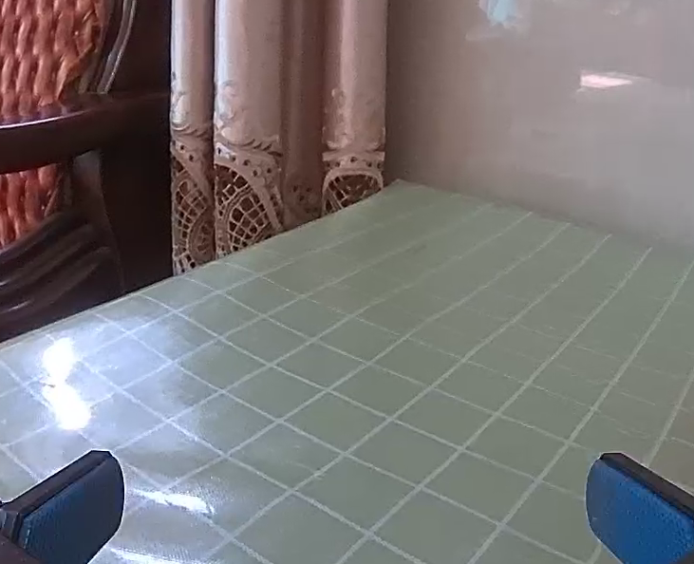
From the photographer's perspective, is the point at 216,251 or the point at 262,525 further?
the point at 216,251

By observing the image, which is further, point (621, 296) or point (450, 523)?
point (621, 296)

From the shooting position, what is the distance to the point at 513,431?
308mm

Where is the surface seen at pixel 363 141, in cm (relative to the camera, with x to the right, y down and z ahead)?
(1.5, -13.4, 66.9)

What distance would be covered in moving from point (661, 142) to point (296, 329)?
363 millimetres

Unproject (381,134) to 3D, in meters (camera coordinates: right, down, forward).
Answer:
(0.033, -0.142, 0.674)

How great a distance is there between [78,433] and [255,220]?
1.279 ft

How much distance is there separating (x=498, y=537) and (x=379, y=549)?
45 millimetres

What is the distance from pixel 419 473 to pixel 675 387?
15.8 cm

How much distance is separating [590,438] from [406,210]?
0.316 m

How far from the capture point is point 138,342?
0.365 metres

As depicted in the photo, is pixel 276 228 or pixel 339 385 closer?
pixel 339 385

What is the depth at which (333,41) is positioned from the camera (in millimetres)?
641

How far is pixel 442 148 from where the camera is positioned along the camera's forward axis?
2.261 feet

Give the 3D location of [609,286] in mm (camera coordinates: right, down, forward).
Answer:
(177, 3, 459)

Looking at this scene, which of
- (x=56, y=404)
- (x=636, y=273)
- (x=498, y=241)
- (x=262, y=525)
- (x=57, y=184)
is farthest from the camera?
(x=57, y=184)

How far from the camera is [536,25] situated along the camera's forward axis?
0.591 metres

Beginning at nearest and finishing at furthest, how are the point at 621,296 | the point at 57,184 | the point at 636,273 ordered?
the point at 621,296, the point at 636,273, the point at 57,184

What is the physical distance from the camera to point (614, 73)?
559 millimetres

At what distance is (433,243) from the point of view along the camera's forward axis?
51.7 cm

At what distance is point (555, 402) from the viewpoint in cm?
32.9

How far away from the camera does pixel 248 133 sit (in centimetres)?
63.6

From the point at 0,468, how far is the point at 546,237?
42.1 centimetres
